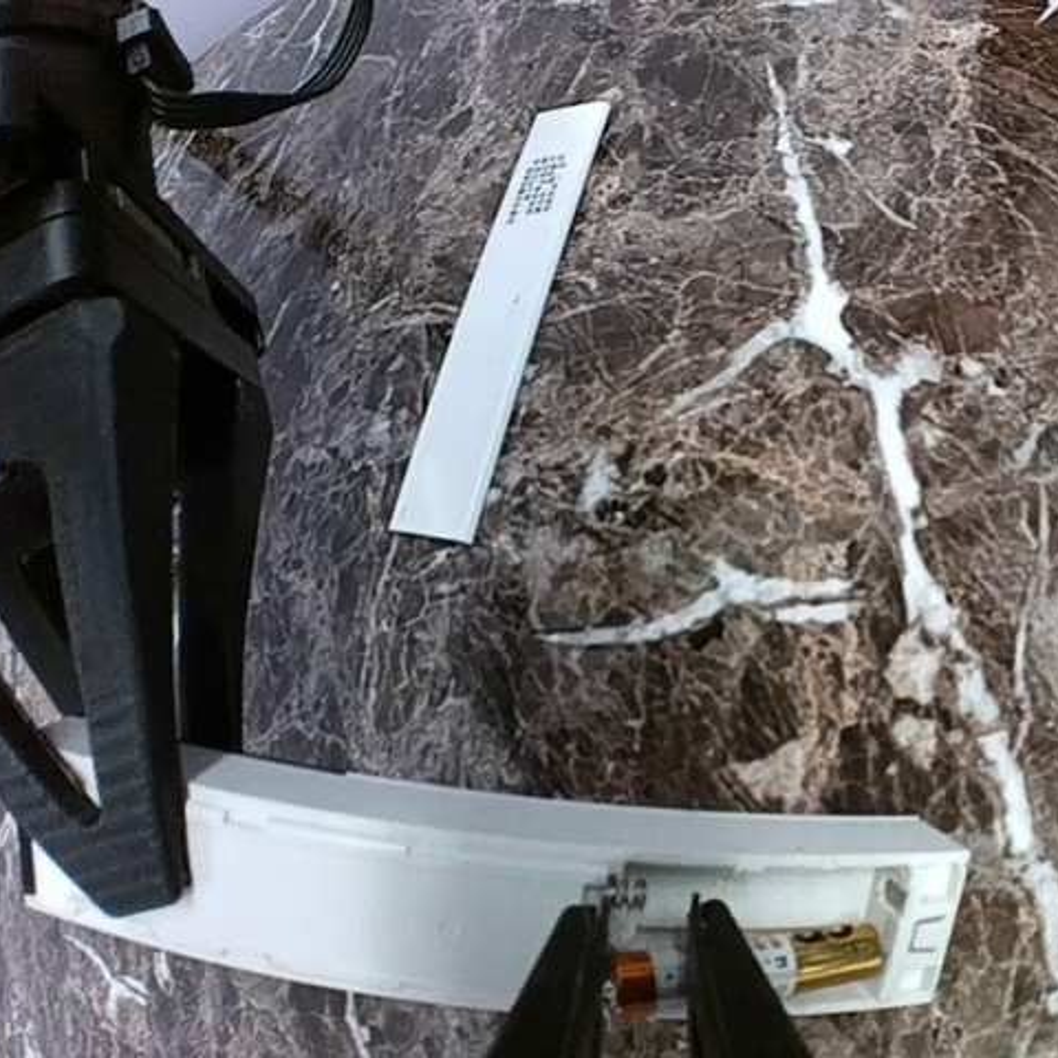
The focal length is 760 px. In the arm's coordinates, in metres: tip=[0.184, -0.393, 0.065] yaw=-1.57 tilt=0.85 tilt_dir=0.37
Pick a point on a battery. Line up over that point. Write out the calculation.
Battery: at (812, 955)
Spot straight below the gripper: (661, 926)
Offset right in the image ≈ 0.019 m
Offset up in the image ≈ -0.007 m
Image right, in the arm's axes = (cos(yaw), sin(yaw)) = (cos(-1.57), sin(-1.57)) = (0.001, -1.000)
Image up, in the arm's axes = (-sin(yaw), cos(yaw)) = (1.000, 0.001)
Move = offset right * image right + offset up * image up = 0.019 * (0.001, -1.000) + (-0.007) * (1.000, 0.001) = (-0.007, -0.019) m
Goal = tip + move = (0.184, -0.393) + (-0.007, -0.019) = (0.177, -0.412) m
Length of the move = sqrt((-0.007)^2 + (-0.019)^2) = 0.02025 m
Lined up before moving (within 0.02 m)? 0.02025 >= 0.02, so no
